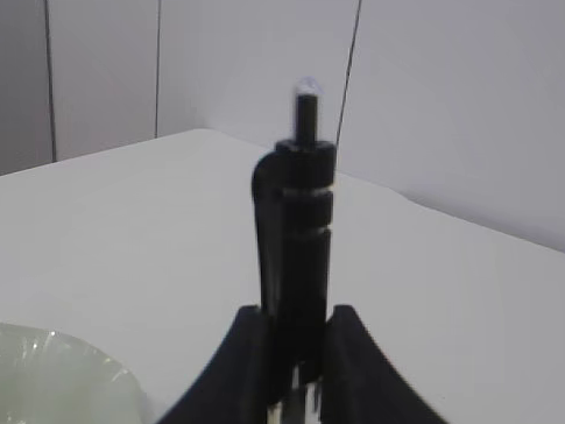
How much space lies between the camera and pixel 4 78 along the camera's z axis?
1.208 metres

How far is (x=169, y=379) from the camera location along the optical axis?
45.7 cm

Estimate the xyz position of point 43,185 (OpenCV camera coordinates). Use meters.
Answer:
(-0.313, -0.035, 0.764)

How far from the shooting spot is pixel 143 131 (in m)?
1.181

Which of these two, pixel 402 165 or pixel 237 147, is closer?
pixel 402 165

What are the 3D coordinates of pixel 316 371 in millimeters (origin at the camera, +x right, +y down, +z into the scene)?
(7, 31, 112)

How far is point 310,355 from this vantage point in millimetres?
111

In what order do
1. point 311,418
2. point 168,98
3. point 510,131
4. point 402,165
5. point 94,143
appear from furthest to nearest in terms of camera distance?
point 94,143 → point 168,98 → point 402,165 → point 510,131 → point 311,418

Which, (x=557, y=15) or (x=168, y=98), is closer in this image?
(x=557, y=15)

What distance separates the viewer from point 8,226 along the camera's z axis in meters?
0.652

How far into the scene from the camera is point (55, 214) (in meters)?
0.690

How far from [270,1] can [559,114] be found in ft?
1.534

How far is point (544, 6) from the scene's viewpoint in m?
0.683

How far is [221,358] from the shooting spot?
9.4 cm

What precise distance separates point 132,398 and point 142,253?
11.16 inches

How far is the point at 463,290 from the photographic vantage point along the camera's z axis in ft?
2.054

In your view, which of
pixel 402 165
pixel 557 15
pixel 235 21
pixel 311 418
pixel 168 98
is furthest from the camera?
pixel 168 98

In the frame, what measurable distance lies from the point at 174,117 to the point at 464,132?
57.1cm

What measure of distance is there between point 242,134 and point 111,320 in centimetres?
56.8

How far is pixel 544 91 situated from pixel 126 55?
2.568 feet

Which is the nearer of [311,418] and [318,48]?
[311,418]

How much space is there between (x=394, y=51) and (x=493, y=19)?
14.2cm

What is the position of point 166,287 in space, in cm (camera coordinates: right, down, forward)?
(-11.6, 7.5, 57.5)
